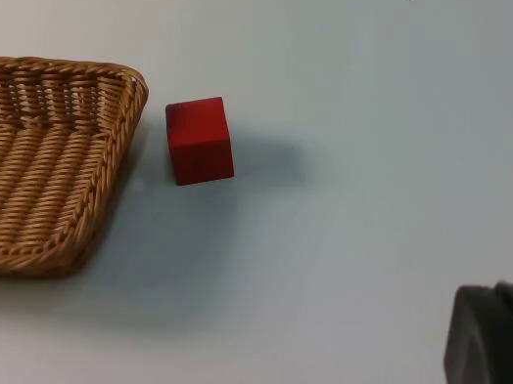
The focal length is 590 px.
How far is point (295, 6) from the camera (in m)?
0.669
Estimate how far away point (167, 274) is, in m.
0.444
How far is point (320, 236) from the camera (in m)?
0.462
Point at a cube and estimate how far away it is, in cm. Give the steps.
Pixel: (200, 144)
Opposite edges: (192, 101), (205, 181)
Span in the image = √((205 - 192)² + (181 - 101)²) = 81 px
Real span ≈ 6.6 cm
Depth = focal length × real span / span in the image = 590 × 6.6 / 81 = 48.1 cm
